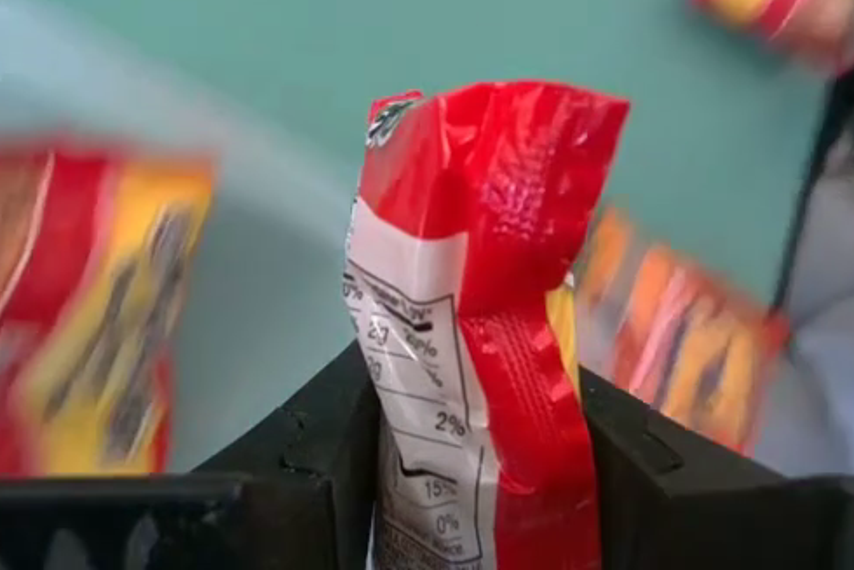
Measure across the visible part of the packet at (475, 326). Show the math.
Physical span ≈ 2.9 cm
Opposite edges: (353, 319), (574, 332)
Apparent span = √((574 − 353)² + (332 − 319)²) = 221 px
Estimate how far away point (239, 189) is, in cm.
22.2
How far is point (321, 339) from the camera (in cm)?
23.5
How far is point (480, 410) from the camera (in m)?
0.069
